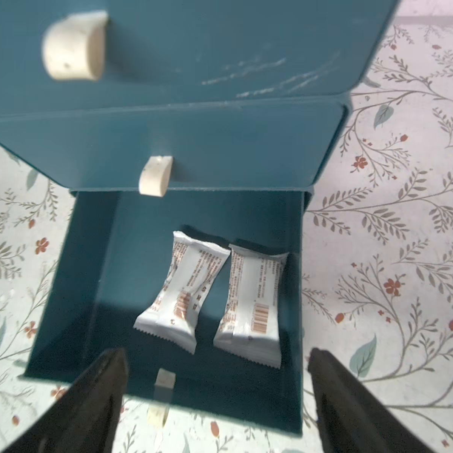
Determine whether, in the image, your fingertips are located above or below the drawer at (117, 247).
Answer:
The fingertips appear below the drawer at (117, 247) in the image.
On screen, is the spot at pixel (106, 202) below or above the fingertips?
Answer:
The spot at pixel (106, 202) appears above the fingertips in the camera image.
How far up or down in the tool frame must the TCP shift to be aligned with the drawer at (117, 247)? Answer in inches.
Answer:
The gripper's vertical error to the drawer at (117, 247), expressed in its own frame, is 2.0 inches down.
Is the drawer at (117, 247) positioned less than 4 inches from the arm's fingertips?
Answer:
no
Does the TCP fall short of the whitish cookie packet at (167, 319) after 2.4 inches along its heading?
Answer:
yes
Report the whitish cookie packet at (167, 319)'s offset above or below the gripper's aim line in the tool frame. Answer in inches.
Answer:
In the gripper's frame, the vertical correction needed to align with the whitish cookie packet at (167, 319) is 3.4 inches down.
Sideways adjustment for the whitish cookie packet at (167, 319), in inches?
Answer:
Taken left-right from the claw, the whitish cookie packet at (167, 319) is located 1.8 inches to the left.
